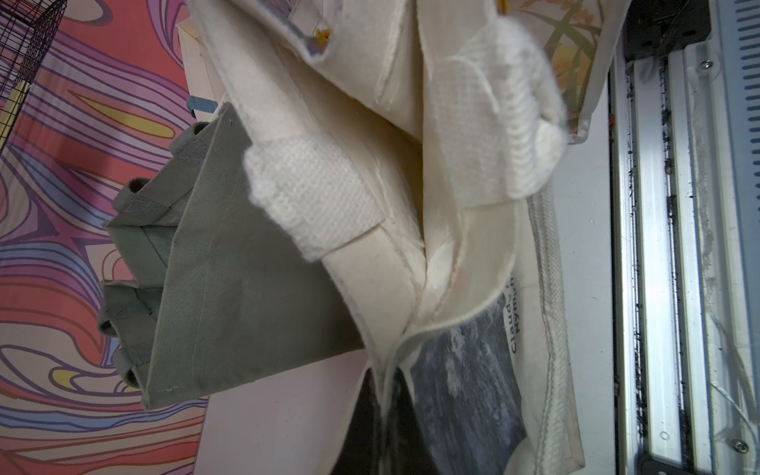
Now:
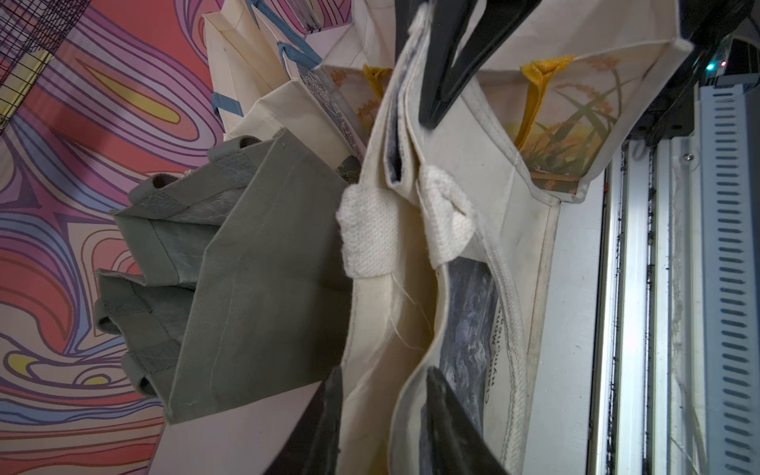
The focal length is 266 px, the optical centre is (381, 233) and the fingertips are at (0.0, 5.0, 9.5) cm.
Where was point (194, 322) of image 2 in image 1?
[167, 311]
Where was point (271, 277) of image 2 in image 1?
[247, 262]
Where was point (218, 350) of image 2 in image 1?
[194, 335]
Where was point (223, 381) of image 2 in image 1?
[206, 366]
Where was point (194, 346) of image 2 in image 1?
[169, 334]
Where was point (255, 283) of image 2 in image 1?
[232, 269]
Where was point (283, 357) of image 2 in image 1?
[276, 340]
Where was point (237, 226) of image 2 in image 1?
[199, 212]
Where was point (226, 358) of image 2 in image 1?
[204, 343]
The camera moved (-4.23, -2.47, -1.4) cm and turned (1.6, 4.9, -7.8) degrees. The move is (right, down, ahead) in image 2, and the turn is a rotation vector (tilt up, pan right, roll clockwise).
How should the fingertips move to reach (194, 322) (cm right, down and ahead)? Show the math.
Match in image 1: (167, 311)
Lens distortion: small
Corrected for the turn = (167, 311) rotated by (-1.6, -4.9, 7.8) degrees = (115, 292)
Disparity in x = 115 - 194 = -79 px
Pixels from centre = 115 - 381 = -266 px
Depth = (focal length * move right - pixels from centre * move ahead) / disparity = (266 * (-4.23) - (-266) * (-1.4)) / (-79) = (-1125.18 - 372.4) / (-79) = -1497.58 / (-79) = 19.0 cm
Right of the camera ≈ -13.4 cm
Down from the camera ≈ 6.0 cm
From the fingertips = (right, down, depth) - fingertips = (-13.4, 6.0, 19.0) - (0.0, 5.0, 9.5) = (-13.4, 1.0, 9.5) cm
Between the fingers? no
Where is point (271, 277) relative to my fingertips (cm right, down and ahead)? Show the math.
Match in image 1: (247, 262)
Lens distortion: small
Corrected for the turn = (247, 262) rotated by (-1.6, -4.9, 7.8) degrees = (213, 250)
Disparity in x = 213 - 271 = -58 px
Pixels from centre = 213 - 381 = -168 px
Depth = (focal length * move right - pixels from centre * move ahead) / disparity = (266 * (-4.23) - (-168) * (-1.4)) / (-58) = (-1125.18 - 235.2) / (-58) = -1360.38 / (-58) = 23.5 cm
Right of the camera ≈ -9.7 cm
Down from the camera ≈ 3.6 cm
From the fingertips = (right, down, depth) - fingertips = (-9.7, 3.6, 23.5) - (0.0, 5.0, 9.5) = (-9.7, -1.4, 14.0) cm
Between the fingers? no
